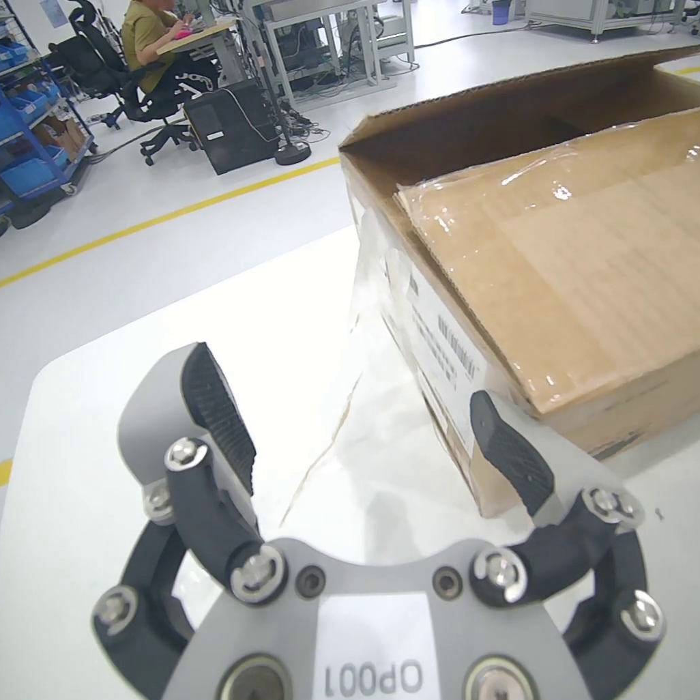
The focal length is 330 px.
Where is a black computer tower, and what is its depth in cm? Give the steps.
Position in the image: (222, 116)
Edge pixels: (198, 138), (271, 114)
Apparent span = √((271 − 198)² + (138 − 114)²) = 77 px
True span ≈ 50.5 cm
Distance from the camera = focal length × true span ÷ apparent span = 330 × 50.5 ÷ 77 = 216.4 cm
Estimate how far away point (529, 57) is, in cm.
285.9
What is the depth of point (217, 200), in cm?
202.0
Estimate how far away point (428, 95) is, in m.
2.583
